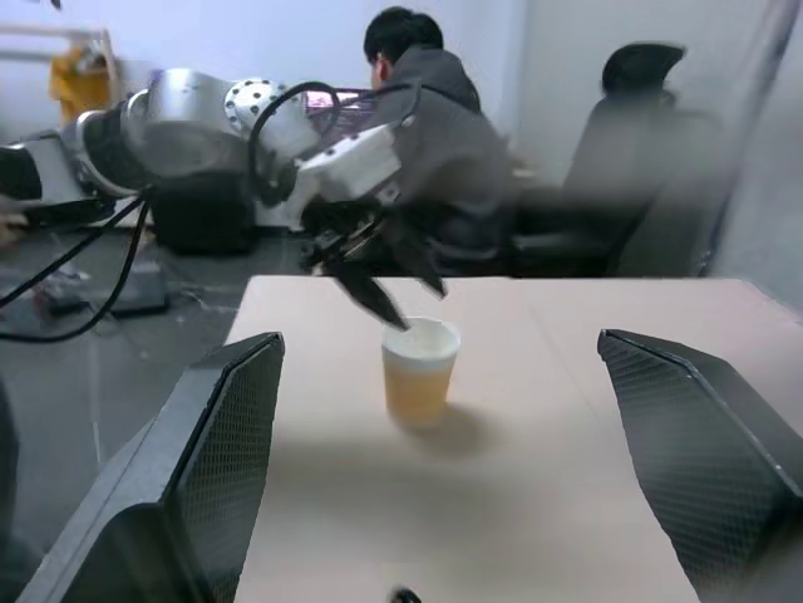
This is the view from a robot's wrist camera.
Does the cup fit in 0.03 m of space side to side? Yes or no? Answer: no
length the cup please Answer: around 0.102 m
